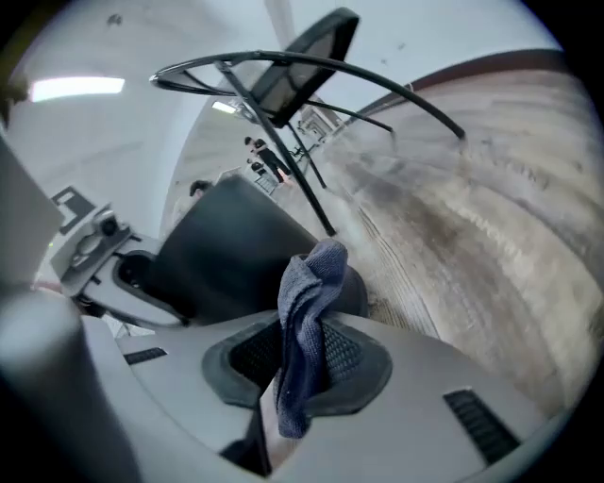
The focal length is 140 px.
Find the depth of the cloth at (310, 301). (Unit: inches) That's 3.6in.
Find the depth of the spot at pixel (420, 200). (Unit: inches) That's 8.9in.
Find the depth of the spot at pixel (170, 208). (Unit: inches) That's 123.0in.
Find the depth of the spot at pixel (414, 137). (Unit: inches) That's 13.5in.
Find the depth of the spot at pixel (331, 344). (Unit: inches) That's 3.0in.
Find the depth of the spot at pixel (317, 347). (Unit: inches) That's 3.2in.
